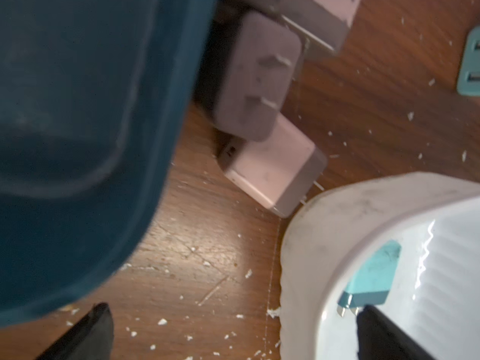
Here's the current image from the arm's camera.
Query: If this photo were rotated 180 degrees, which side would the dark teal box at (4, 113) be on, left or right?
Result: right
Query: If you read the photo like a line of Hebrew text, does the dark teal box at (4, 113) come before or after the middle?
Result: after
